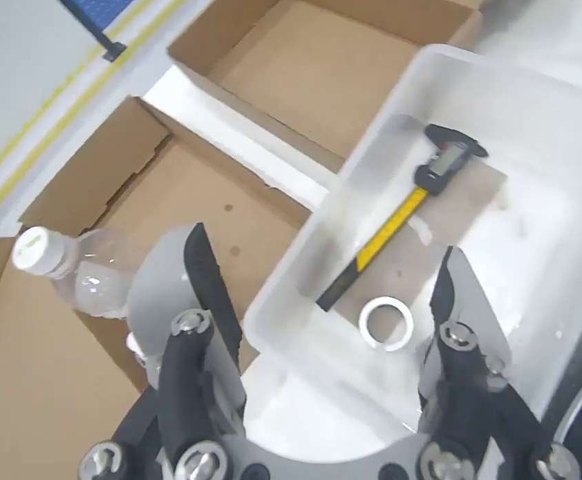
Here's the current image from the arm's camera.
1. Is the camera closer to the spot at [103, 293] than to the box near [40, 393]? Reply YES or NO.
YES.
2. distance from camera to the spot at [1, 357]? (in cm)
Roughly 40.5 cm.
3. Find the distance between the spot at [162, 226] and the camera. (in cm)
It's roughly 42.9 cm from the lens.
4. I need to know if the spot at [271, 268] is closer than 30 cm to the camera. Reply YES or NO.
NO.
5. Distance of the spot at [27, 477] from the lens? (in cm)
Roughly 35.9 cm from the viewpoint.
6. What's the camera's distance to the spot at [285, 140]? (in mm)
I'd say 404 mm.
